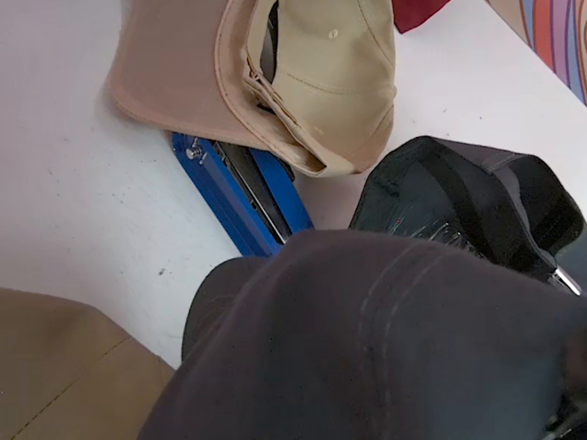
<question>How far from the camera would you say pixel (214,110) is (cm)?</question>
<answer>Approximately 34.3 cm</answer>
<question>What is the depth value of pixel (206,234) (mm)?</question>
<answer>Approximately 360 mm</answer>
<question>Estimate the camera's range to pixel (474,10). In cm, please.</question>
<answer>Approximately 57.0 cm</answer>
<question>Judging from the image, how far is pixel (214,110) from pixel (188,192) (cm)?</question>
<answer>Approximately 5.9 cm</answer>
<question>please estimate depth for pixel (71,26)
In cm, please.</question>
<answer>Approximately 39.3 cm</answer>
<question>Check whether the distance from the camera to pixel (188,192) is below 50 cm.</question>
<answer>Yep</answer>
